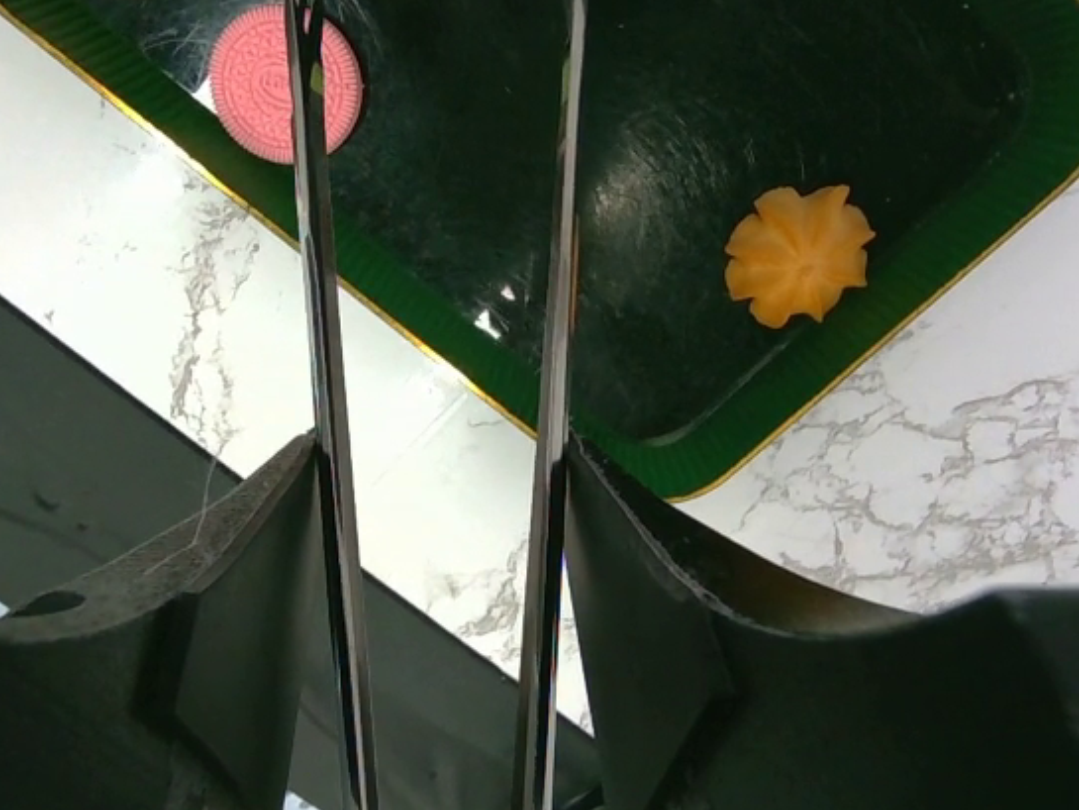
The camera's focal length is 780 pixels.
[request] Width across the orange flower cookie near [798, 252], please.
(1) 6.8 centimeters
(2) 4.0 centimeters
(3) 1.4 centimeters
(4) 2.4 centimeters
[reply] (2) 4.0 centimeters
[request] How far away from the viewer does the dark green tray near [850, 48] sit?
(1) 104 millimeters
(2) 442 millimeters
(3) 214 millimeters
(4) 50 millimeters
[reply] (3) 214 millimeters
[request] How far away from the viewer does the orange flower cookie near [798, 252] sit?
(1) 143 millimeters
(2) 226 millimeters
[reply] (2) 226 millimeters
